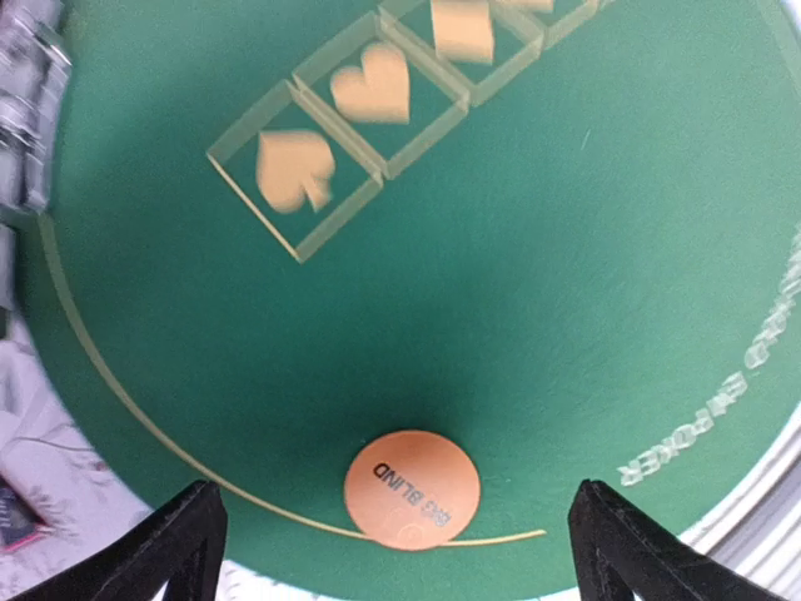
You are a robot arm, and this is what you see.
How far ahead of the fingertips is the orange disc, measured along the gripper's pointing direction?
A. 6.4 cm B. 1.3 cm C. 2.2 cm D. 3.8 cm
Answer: D.
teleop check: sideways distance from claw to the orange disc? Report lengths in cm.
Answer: Right 0.5 cm.
